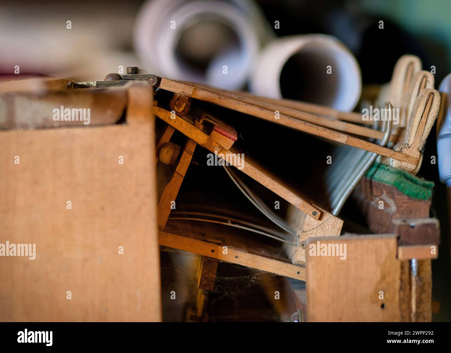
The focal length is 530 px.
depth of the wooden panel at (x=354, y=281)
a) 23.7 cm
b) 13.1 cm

a

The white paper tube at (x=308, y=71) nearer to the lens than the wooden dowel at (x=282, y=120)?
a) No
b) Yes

a

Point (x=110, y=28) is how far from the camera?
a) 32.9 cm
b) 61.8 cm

a

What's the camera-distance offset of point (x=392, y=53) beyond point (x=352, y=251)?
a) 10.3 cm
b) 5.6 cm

a

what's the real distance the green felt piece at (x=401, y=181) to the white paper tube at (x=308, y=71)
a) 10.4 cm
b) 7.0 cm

a

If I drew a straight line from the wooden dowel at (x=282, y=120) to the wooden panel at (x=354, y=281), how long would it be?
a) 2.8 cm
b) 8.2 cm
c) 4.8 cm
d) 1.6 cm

b

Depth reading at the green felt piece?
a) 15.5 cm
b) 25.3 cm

b

